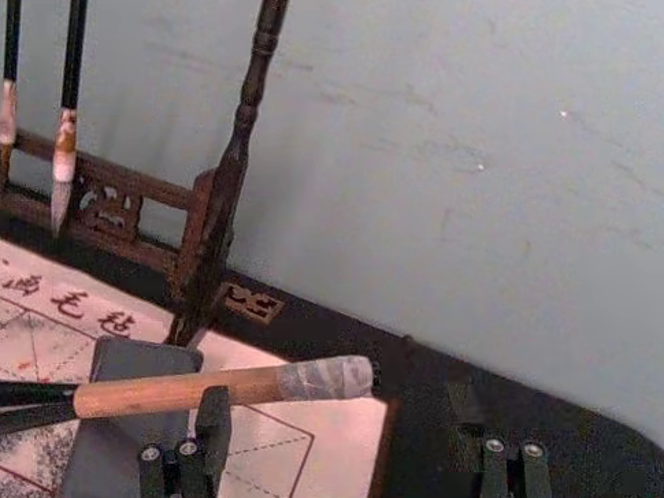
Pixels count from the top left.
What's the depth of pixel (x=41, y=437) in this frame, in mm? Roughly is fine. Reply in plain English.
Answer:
It's about 267 millimeters away.
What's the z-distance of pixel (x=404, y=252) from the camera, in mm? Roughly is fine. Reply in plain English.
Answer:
It's roughly 425 millimeters from the lens.
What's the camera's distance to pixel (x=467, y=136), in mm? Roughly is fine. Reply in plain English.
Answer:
Approximately 380 millimeters.
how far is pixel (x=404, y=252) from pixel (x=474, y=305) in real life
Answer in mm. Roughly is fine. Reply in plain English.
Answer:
~70 millimeters
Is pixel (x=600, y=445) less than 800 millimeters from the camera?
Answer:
Yes
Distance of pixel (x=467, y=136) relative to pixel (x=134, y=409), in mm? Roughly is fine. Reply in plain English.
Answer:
Just about 284 millimeters.
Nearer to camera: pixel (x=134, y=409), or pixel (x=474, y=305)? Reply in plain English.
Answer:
Going with pixel (x=134, y=409).
